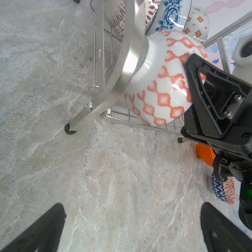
Measured sideways from the fingers, the position of the rack at (129, 55) is 3 mm left.
Seen from the camera, the rack at (129, 55) lies at a depth of 101 mm.
In the camera picture, the jaws need to travel toward the rack at (129, 55) by going up.
